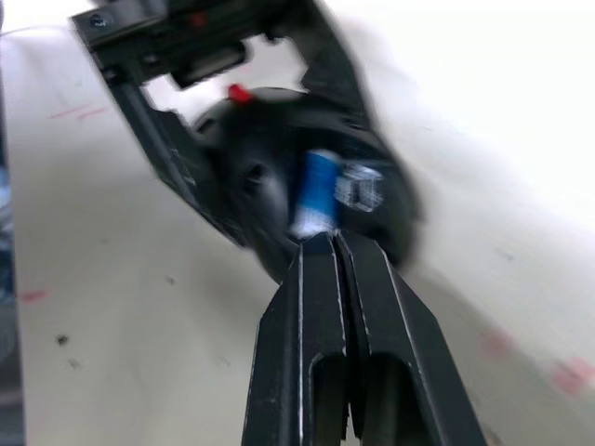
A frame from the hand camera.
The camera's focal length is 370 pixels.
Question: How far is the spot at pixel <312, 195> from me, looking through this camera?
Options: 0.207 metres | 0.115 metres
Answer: 0.115 metres

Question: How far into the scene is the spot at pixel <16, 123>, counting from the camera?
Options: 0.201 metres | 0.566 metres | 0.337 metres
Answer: 0.201 metres

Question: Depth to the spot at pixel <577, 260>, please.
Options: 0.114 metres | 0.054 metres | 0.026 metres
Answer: 0.114 metres

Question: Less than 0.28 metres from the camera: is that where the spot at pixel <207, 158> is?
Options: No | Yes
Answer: Yes

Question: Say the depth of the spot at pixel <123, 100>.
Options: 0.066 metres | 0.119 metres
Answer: 0.119 metres

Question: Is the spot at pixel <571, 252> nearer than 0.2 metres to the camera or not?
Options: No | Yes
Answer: Yes

